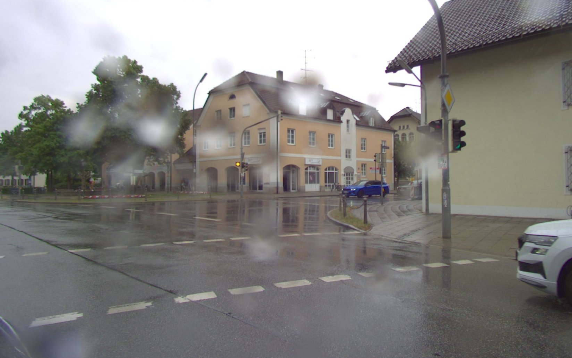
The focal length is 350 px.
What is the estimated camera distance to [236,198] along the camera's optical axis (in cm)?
3093

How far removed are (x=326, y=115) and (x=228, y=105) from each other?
1108 cm

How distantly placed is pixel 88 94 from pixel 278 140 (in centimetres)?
1946

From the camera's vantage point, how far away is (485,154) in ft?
41.6

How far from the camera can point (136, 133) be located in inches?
1259

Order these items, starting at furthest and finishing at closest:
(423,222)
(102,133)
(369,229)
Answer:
(102,133) > (423,222) > (369,229)

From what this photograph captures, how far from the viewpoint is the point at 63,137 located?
147 feet

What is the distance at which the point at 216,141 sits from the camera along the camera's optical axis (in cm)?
4014

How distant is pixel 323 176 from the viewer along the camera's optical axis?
1524 inches

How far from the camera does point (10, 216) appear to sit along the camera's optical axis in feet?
48.6

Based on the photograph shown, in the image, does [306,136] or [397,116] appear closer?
[306,136]

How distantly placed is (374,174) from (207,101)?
22711mm

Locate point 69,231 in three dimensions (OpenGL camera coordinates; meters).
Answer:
(-6.29, -1.49, -10.29)

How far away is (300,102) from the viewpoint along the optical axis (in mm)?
36765

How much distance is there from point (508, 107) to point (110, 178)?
196ft

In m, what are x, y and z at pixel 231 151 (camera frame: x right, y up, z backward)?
(-6.04, 2.98, -38.31)

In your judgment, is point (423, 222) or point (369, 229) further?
point (423, 222)

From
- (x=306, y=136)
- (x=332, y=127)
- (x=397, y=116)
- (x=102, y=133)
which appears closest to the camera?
(x=102, y=133)

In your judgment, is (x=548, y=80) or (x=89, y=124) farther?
(x=89, y=124)

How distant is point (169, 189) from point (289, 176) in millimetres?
17736

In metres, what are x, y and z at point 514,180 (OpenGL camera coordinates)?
(8.11, -0.05, -12.06)

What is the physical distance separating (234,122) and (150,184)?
21.8 meters

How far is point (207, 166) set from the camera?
4092 cm
